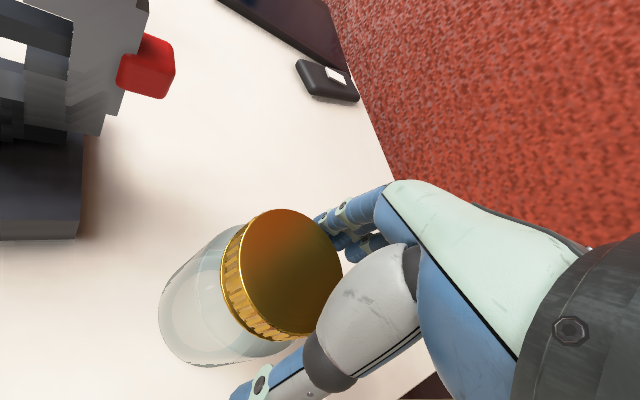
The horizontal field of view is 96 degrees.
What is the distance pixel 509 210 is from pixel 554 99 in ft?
0.518

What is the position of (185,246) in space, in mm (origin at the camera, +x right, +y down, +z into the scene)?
(-99, 34, 212)

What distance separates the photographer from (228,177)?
0.266 meters

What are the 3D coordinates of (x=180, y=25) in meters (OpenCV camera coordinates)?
(-0.152, -0.190, 0.315)

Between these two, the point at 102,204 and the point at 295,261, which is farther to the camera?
the point at 102,204

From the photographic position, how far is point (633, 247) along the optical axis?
1.58 inches

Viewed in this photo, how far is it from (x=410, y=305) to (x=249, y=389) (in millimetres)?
70

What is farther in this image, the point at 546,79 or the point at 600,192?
the point at 546,79

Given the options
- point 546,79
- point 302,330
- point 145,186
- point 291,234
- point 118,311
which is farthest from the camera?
point 546,79

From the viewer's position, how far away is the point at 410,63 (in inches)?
21.65

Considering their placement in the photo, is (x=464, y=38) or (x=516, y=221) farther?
(x=464, y=38)

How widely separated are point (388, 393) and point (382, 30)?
63.3 cm

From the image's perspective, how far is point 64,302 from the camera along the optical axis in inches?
6.18

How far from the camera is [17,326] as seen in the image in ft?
0.467

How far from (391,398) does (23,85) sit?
0.341 meters

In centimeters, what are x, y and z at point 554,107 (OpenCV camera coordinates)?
(31.3, -12.4, 38.7)

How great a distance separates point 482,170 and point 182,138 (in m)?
0.418

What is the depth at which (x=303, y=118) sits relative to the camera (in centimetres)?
39.1

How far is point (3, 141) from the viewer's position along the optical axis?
14.7 cm

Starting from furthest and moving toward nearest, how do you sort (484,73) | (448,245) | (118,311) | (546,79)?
(484,73), (546,79), (118,311), (448,245)

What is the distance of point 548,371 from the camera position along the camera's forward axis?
0.036 meters

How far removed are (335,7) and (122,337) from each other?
79.2 cm

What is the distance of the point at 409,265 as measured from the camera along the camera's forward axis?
7.4 cm
